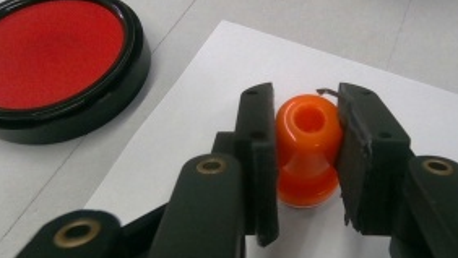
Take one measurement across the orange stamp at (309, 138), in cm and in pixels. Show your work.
Real span ≈ 3.3 cm
Edge pixels: (309, 94), (309, 206)
Span in the image = 206 - 94 = 112 px
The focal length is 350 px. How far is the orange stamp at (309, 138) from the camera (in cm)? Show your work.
Depth = focal length * real span / span in the image = 350 * 3.3 / 112 = 10.3 cm
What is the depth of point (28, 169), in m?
0.118
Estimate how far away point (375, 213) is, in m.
0.083
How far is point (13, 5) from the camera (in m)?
0.139
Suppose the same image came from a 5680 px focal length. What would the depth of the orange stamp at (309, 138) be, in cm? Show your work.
Depth = focal length * real span / span in the image = 5680 * 3.3 / 112 = 167.4 cm
